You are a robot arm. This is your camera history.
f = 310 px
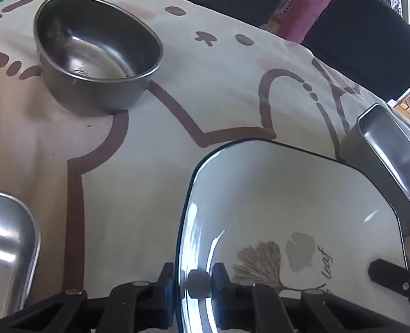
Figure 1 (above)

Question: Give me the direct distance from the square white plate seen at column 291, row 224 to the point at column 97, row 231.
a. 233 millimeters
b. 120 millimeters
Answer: b. 120 millimeters

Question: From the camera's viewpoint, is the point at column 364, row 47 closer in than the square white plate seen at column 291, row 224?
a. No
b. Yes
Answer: a. No

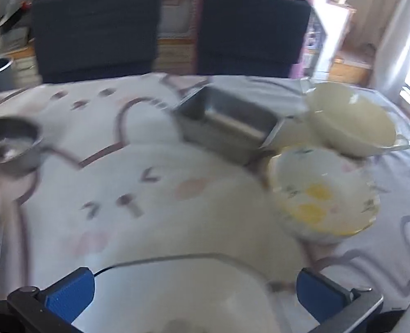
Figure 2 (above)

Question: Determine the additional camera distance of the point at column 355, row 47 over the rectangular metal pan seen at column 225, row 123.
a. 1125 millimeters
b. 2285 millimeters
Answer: b. 2285 millimeters

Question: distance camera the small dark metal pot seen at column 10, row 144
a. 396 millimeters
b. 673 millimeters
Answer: a. 396 millimeters

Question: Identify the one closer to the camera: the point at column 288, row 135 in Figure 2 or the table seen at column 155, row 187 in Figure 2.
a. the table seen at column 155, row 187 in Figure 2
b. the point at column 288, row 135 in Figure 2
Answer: a. the table seen at column 155, row 187 in Figure 2

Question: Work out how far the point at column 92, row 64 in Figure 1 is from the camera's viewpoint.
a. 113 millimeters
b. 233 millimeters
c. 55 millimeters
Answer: b. 233 millimeters

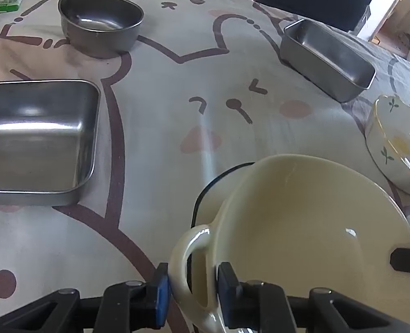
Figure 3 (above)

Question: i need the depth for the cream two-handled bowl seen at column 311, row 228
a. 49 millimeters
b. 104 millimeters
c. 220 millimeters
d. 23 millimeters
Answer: c. 220 millimeters

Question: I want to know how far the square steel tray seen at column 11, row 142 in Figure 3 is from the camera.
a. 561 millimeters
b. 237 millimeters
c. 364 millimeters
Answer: b. 237 millimeters

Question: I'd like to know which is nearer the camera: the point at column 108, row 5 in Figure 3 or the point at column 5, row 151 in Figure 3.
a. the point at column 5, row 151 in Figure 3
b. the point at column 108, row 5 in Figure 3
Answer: a. the point at column 5, row 151 in Figure 3

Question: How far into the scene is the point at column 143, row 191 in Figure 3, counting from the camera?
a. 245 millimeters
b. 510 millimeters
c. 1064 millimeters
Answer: a. 245 millimeters

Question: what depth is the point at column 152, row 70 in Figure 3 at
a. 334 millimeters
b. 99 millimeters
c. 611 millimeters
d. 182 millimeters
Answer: a. 334 millimeters

